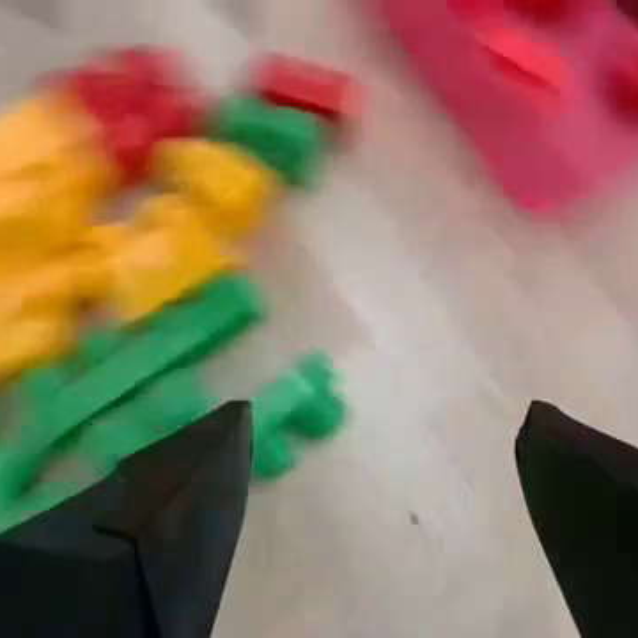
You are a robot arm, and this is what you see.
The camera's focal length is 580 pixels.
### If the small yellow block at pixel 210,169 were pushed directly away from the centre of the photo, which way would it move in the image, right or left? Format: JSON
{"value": "left"}

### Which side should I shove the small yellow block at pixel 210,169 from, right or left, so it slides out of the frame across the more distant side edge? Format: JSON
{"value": "left"}

